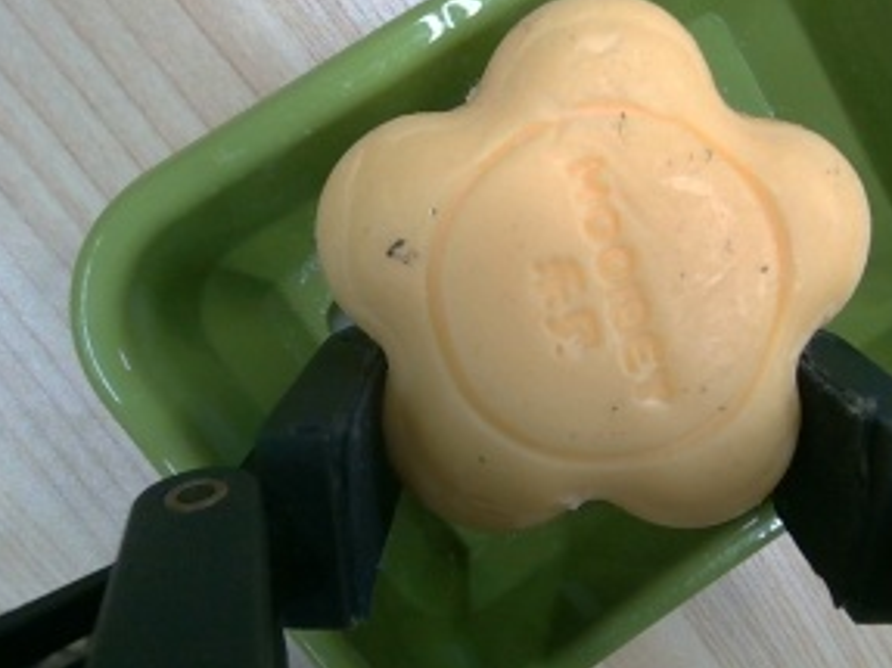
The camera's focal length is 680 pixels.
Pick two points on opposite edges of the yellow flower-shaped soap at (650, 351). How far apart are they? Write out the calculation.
Real size ~ 4.7 cm
Edge pixels: (466, 104), (761, 500)
Size in pixels = sqrt((761 - 466)**2 + (500 - 104)**2) = 494 px
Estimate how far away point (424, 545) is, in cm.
12.1
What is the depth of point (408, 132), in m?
0.060
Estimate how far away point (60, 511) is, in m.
0.121
